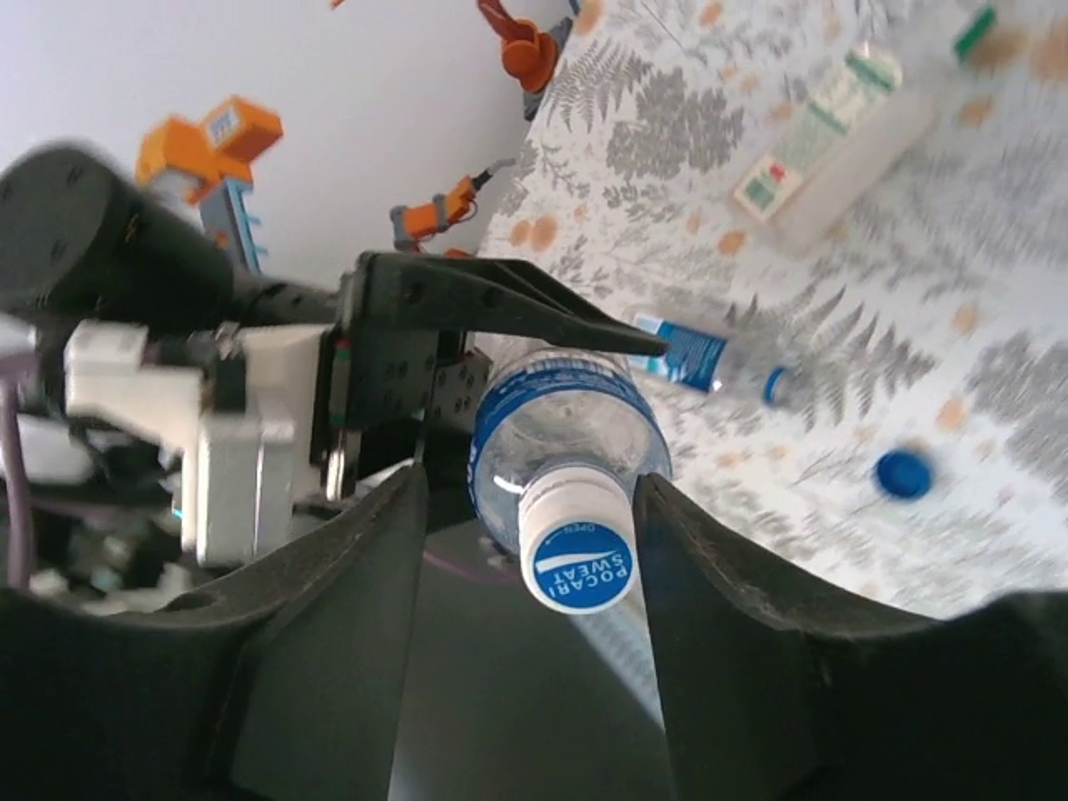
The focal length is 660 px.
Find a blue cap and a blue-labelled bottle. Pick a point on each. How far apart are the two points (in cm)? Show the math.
Blue cap: at (903, 471), depth ≈ 39.8 cm
Blue-labelled bottle: at (564, 441), depth ≈ 19.1 cm
Offset in the image plane ≈ 21.8 cm
Depth offset = 39.8 - 19.1 = 20.7 cm
Total distance = sqrt(offset in the image plane^2 + depth offset^2) = sqrt(21.8^2 + 20.7^2) = 30.1 cm
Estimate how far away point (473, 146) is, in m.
0.795
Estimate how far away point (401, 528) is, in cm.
11.9
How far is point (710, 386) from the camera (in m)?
0.455
